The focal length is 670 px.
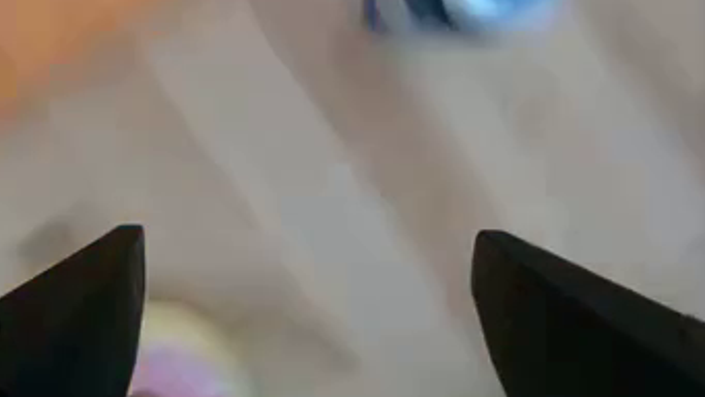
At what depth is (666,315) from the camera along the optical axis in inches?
3.19

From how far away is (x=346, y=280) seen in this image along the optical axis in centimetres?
27.6

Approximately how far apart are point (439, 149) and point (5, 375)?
0.226 meters

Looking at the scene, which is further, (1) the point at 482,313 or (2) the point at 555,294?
(1) the point at 482,313

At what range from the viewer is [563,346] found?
0.284 ft

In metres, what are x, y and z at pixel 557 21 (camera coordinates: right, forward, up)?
(0.078, 0.271, 0.069)

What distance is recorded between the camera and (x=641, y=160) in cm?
29.0

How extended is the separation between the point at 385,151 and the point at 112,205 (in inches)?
4.29

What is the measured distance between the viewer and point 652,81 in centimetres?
28.3

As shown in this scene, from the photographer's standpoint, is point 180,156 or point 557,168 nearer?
point 180,156

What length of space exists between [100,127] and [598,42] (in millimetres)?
197

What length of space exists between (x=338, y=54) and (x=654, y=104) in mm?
129

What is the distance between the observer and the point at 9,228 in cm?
24.5

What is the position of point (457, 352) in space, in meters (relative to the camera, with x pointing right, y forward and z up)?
(0.042, 0.292, -0.063)

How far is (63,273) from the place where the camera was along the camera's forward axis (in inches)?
3.24

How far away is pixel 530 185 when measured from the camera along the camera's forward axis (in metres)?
0.283

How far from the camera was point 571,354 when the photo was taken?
8.5 cm

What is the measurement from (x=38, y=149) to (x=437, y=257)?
164 millimetres

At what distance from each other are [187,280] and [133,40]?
9.6cm

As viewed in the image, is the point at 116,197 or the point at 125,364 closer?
the point at 125,364

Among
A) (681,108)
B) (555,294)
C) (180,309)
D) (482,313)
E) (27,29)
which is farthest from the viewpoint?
(681,108)

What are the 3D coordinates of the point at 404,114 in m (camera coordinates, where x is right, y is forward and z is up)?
(0.019, 0.267, 0.033)

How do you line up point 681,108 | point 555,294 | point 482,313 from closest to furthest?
point 555,294, point 482,313, point 681,108
